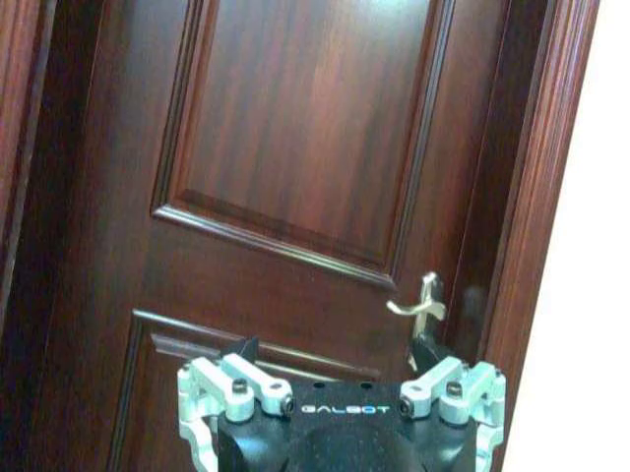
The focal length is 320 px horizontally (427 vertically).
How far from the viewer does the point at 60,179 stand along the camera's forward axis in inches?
19.46

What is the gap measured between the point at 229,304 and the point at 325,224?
0.692ft

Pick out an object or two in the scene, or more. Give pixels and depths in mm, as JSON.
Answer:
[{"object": "handle", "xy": [420, 304], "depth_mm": 638}]

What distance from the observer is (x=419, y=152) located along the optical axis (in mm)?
643

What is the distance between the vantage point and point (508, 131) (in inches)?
23.72

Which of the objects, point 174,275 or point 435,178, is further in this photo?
point 435,178

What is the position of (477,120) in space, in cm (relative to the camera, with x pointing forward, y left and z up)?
(65.7, -32.4, 17.9)

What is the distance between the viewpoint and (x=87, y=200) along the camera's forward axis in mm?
530

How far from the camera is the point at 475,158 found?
0.66 m

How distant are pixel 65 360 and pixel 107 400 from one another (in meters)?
0.09

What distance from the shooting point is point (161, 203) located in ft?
1.83

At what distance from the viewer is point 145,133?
0.54 meters

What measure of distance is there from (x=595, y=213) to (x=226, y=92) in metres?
0.70

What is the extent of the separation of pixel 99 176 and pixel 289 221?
32.5 centimetres

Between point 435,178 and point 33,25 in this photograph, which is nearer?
point 33,25

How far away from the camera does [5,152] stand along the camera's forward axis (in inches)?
16.47

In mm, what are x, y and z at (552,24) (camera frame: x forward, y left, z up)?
(561, -407, 279)
